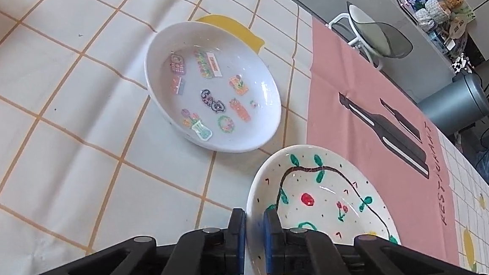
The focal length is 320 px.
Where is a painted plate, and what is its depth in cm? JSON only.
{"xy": [314, 189], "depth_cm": 20.0}
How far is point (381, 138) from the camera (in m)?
0.311
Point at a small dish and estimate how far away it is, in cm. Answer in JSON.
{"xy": [211, 85], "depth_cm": 19.9}
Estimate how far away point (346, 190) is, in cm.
21.4
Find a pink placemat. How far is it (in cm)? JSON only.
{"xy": [420, 204], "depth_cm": 31.0}
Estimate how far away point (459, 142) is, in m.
1.580
